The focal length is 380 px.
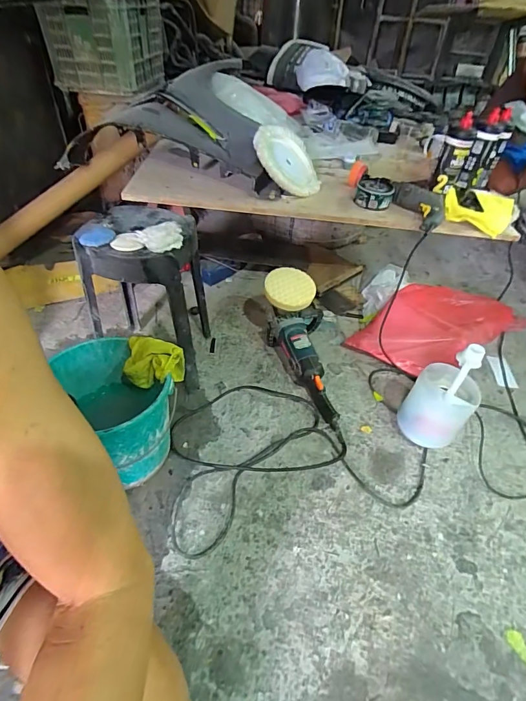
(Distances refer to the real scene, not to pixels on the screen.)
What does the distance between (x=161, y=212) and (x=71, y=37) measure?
40.49 inches

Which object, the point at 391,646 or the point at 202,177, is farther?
the point at 202,177

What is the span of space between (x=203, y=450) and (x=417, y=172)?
1.22m

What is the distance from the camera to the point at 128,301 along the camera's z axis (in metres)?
1.23

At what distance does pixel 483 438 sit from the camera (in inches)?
40.92

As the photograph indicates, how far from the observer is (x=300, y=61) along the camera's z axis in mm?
2223

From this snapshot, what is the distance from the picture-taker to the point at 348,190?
1262mm

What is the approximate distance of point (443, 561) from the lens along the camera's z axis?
31.34 inches

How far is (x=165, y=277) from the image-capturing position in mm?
853

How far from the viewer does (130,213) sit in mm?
961

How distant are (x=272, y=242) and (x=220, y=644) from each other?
1.45 meters

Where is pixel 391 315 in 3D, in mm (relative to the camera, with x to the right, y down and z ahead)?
(434, -117, 1284)

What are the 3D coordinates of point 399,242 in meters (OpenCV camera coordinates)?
(0.683, -0.544, 1.905)

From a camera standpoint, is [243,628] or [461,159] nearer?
[243,628]

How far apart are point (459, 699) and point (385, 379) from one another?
73.3cm

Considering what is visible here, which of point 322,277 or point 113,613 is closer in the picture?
point 113,613

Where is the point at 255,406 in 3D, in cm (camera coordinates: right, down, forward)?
(-2.1, 15.9, 107.0)

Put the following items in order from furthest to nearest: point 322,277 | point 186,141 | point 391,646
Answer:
1. point 322,277
2. point 186,141
3. point 391,646

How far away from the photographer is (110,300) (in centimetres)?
141.0

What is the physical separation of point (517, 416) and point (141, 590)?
3.848ft

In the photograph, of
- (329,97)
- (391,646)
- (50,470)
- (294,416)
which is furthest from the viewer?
(329,97)

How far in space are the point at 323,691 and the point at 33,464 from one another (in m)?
0.69

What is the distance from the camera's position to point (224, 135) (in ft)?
3.95
